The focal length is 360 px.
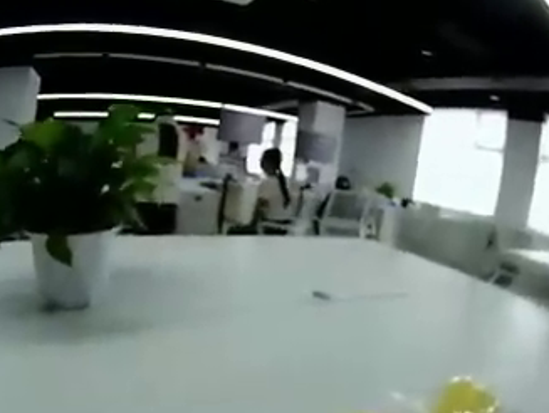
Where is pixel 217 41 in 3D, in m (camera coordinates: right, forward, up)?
(-0.683, 3.899, 2.003)

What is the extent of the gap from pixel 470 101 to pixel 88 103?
6.70 m

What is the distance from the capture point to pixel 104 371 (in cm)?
35.0

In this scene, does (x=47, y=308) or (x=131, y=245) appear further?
(x=131, y=245)

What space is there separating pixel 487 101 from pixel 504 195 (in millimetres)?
1490

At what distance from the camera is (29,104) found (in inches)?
179.44

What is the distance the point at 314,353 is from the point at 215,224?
304.8cm

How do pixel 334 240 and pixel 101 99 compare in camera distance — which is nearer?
pixel 334 240

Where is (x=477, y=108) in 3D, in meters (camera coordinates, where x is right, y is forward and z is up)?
(3.155, 4.882, 1.718)

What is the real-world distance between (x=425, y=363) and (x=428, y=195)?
564.3 cm

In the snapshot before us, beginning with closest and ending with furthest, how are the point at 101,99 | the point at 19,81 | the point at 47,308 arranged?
the point at 47,308 < the point at 19,81 < the point at 101,99

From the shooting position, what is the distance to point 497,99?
14.306 ft

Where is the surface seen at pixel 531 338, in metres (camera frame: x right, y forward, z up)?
(0.548, 0.573, -0.253)

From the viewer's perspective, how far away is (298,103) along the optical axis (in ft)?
22.93

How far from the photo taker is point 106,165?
0.50 meters

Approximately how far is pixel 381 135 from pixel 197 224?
14.711 ft

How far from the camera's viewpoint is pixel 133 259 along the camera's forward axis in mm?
819

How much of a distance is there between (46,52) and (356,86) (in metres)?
5.00

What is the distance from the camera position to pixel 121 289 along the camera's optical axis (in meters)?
0.62

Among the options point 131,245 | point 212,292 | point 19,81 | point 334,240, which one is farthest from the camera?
point 19,81

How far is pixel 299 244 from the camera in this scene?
1223mm

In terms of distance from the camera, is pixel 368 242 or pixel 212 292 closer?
pixel 212 292

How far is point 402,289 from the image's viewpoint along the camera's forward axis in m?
0.82
